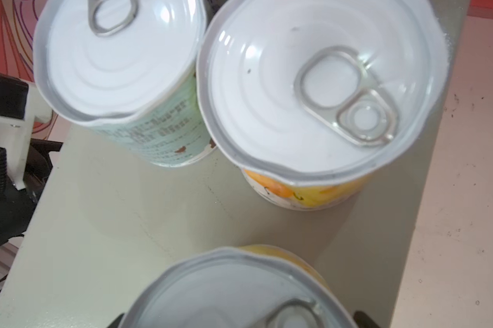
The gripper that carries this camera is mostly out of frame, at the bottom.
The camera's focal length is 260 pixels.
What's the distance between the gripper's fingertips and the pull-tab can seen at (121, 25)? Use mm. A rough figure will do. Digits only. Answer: 117
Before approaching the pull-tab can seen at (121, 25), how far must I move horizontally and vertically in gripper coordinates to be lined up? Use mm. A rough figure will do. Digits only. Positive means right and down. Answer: -44, -92
